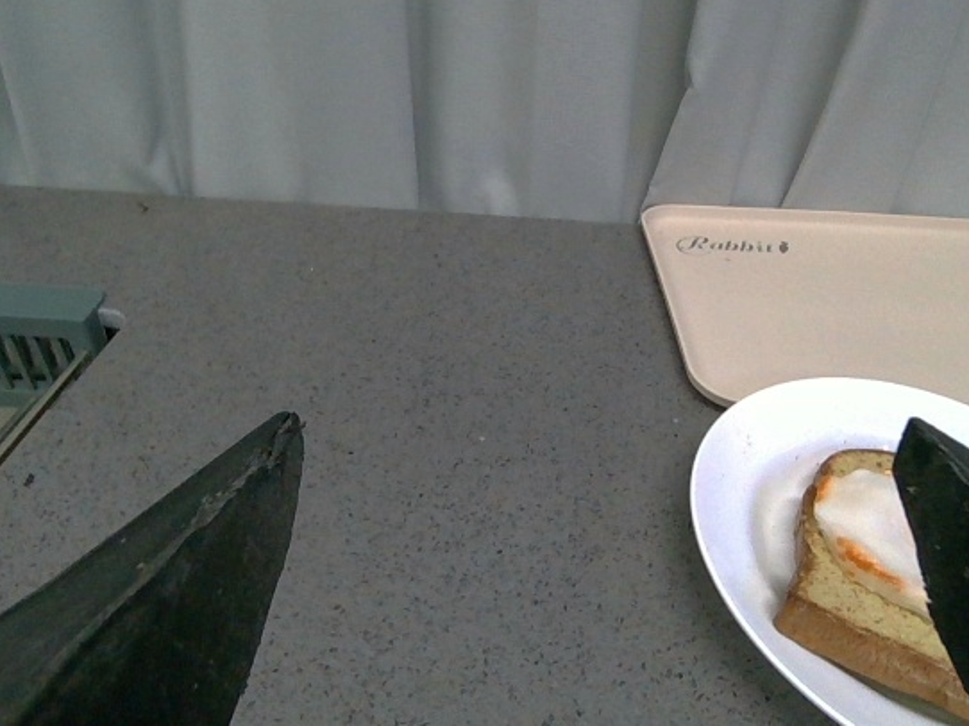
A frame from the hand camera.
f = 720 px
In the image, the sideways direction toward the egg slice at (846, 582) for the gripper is right.
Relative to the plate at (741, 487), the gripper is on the left.
